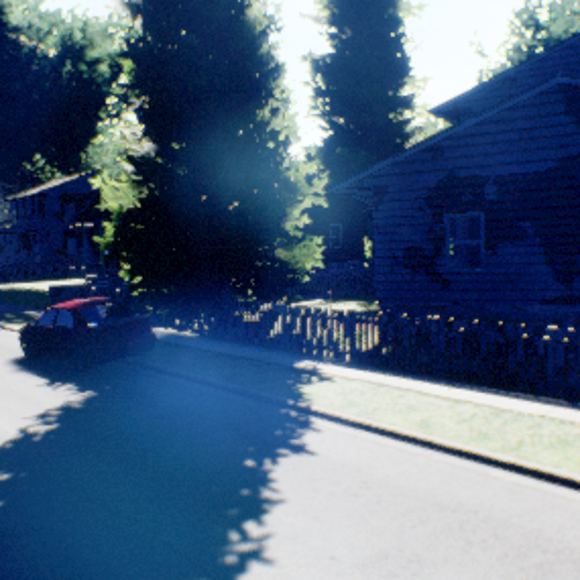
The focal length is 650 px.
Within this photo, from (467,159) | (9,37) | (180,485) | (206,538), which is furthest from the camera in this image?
(9,37)

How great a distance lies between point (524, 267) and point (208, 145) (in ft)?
31.4

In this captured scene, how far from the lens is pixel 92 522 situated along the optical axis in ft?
24.8

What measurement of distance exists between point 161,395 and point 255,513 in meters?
6.24

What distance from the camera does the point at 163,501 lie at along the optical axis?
26.5 feet

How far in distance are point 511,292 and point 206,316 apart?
902 centimetres

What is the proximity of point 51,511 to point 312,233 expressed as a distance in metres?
33.4

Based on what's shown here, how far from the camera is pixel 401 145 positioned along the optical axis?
1730 inches

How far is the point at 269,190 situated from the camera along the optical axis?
18.6 meters

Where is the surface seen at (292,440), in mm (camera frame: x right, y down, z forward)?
(-5, 2335, 10285)

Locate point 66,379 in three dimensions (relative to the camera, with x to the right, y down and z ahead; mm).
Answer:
(-5394, 2113, 15336)

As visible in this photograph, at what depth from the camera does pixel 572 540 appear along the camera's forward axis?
6862mm

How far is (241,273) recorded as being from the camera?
18860 millimetres

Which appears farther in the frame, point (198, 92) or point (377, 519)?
point (198, 92)

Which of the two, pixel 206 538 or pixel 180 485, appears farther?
pixel 180 485

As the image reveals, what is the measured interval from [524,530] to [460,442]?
251 centimetres

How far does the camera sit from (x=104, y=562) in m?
6.60

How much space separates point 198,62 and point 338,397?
417 inches

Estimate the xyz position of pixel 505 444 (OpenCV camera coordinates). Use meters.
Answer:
(3.00, 2.16, 9.45)

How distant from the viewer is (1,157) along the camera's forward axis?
47522 millimetres

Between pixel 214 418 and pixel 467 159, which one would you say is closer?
pixel 214 418

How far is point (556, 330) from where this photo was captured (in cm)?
1193

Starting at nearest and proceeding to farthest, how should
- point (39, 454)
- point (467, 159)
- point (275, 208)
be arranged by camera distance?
point (39, 454)
point (467, 159)
point (275, 208)
